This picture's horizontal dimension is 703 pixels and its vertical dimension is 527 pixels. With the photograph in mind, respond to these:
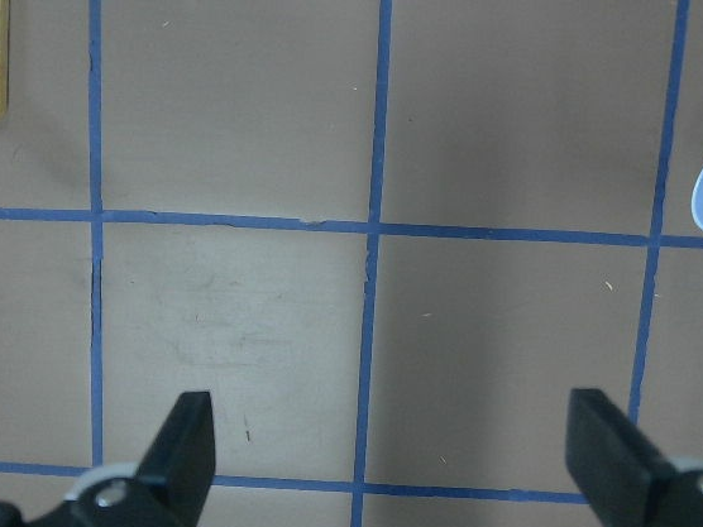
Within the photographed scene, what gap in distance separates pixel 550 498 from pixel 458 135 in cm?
33.7

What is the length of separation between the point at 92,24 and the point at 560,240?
17.04 inches

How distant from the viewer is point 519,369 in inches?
20.63

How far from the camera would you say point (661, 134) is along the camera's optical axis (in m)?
0.49

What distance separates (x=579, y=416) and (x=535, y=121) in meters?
0.40

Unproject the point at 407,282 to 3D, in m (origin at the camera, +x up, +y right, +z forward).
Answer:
(-0.016, 0.049, 0.514)

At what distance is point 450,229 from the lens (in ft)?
1.67

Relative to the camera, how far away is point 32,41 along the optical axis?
1.606ft

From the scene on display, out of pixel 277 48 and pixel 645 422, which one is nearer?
pixel 277 48

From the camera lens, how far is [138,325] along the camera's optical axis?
52.2 centimetres

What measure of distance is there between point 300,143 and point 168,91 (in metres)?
0.12

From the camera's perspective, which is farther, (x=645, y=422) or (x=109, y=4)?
(x=645, y=422)

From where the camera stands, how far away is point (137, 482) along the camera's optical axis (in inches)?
4.16

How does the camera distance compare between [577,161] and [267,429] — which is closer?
[577,161]

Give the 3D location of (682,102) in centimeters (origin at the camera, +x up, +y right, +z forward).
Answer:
(13.3, 27.4, 49.1)

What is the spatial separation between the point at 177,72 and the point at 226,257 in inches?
6.29

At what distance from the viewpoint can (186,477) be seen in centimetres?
12.1

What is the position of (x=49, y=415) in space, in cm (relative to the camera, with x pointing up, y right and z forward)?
(-13.8, -27.4, 53.5)

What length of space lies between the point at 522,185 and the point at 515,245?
0.05 meters

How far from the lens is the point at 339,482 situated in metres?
0.54

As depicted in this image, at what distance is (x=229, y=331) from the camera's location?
1.713 ft
